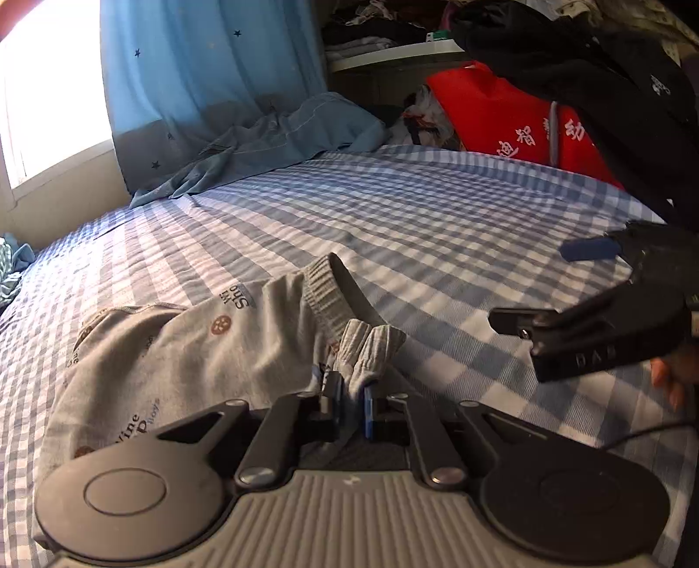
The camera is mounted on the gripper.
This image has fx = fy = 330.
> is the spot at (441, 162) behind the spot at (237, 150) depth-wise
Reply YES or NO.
NO.
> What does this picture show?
A black gripper is holding a light grey-beige piece of clothing on a bed with a checked sheet, with a curtain, a red bag and another dark gripper in the background.
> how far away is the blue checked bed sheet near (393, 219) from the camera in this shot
44.8 centimetres.
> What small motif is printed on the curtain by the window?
The curtain has small dark stars on it.
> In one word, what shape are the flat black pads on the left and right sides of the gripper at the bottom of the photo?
Round
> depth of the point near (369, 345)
14.0 centimetres.
